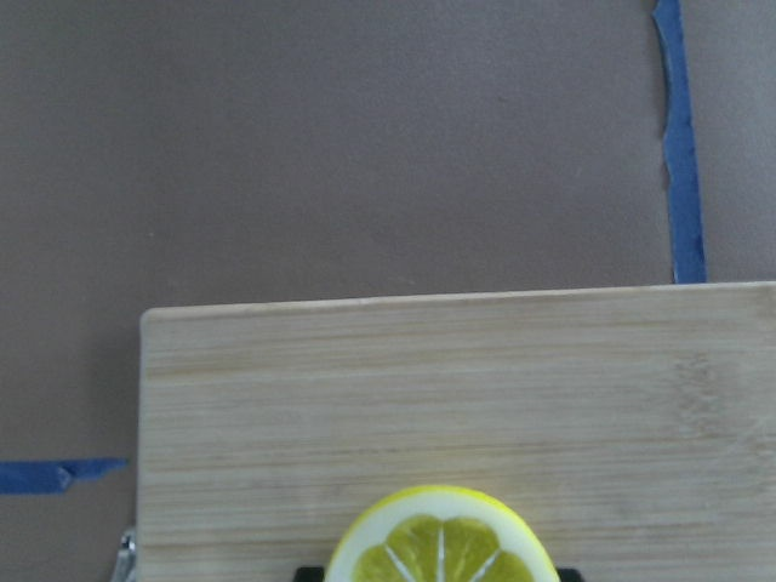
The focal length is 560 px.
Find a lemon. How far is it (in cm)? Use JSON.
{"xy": [434, 532], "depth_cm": 13.4}
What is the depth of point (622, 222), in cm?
17.9
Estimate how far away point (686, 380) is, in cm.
15.6
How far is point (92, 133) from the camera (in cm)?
18.7
